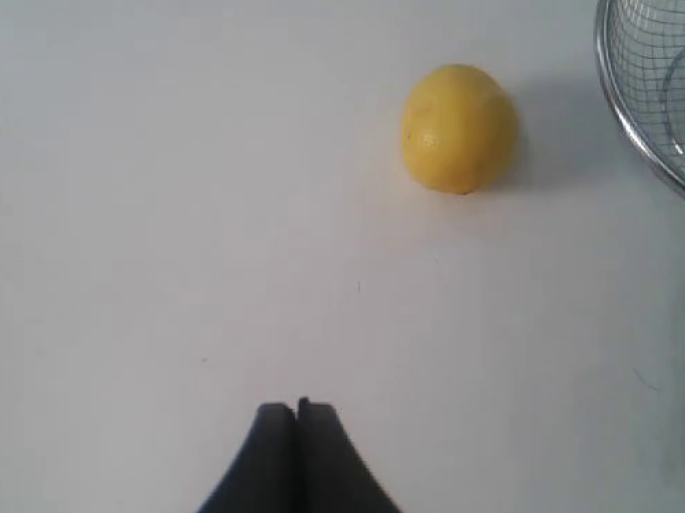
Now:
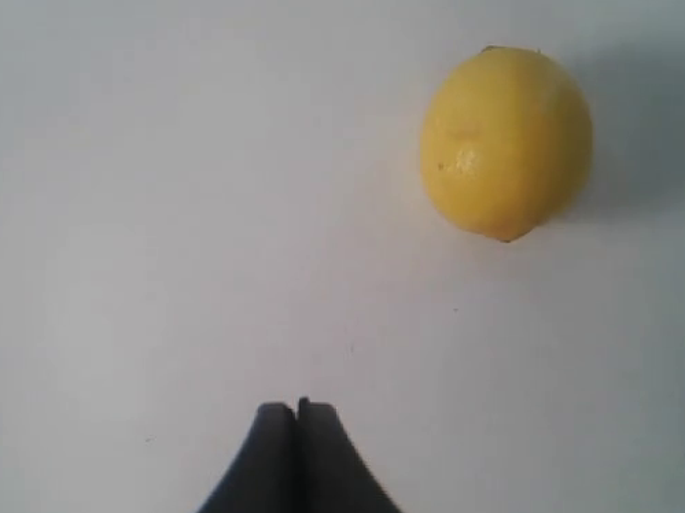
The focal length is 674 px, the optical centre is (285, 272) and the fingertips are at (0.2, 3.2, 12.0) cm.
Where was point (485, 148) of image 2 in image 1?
[436, 118]
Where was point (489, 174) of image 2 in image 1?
[443, 141]
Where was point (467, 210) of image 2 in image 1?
[429, 167]
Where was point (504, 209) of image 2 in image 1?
[456, 165]
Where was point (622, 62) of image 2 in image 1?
[545, 88]
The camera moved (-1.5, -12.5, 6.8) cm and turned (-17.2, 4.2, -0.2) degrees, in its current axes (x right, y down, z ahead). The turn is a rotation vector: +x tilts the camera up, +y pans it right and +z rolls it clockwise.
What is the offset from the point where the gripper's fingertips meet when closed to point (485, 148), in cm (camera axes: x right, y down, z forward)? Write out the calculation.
Match in image 1: (436, 118)
Lens distortion: small
Without the rotation = (436, 118) rotated by (17.2, -4.2, 0.2) degrees = (401, -113)
Parallax in y = -113 - 148 = -261 px
Pixels from centre = -113 - 272 = -385 px
Depth = (focal length × move down - pixels from centre × move ahead) / parallax = (674 × (-12.5) - (-385) × 6.8) / (-261) = (-8425 - (-2618)) / (-261) = -5807 / (-261) = 22.2 cm
Right of the camera = (x - centre x) × depth / focal length = (485 - 285) × 22.2 / 674 = 6.6 cm
Down from the camera = (y - centre y) × depth / focal length = (148 - 272) × 22.2 / 674 = -4.1 cm
From the fingertips = (right, down, depth) - fingertips = (6.6, -4.1, 22.2) - (0.2, 3.2, 12.0) = (6.4, -7.3, 10.2) cm
Between the fingers? no
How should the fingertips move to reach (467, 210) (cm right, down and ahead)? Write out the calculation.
Match in image 1: (429, 167)
Lens distortion: small
Without the rotation = (429, 167) rotated by (17.2, -4.2, 0.2) degrees = (390, -54)
Parallax in y = -54 - 210 = -264 px
Pixels from centre = -54 - 272 = -326 px
Depth = (focal length × move down - pixels from centre × move ahead) / parallax = (674 × (-12.5) - (-326) × 6.8) / (-264) = (-8425 - (-2216.8)) / (-264) = -6208.2 / (-264) = 23.5 cm
Right of the camera = (x - centre x) × depth / focal length = (467 - 285) × 23.5 / 674 = 6.3 cm
Down from the camera = (y - centre y) × depth / focal length = (210 - 272) × 23.5 / 674 = -2.2 cm
From the fingertips = (right, down, depth) - fingertips = (6.3, -2.2, 23.5) - (0.2, 3.2, 12.0) = (6.1, -5.4, 11.5) cm
Between the fingers? no
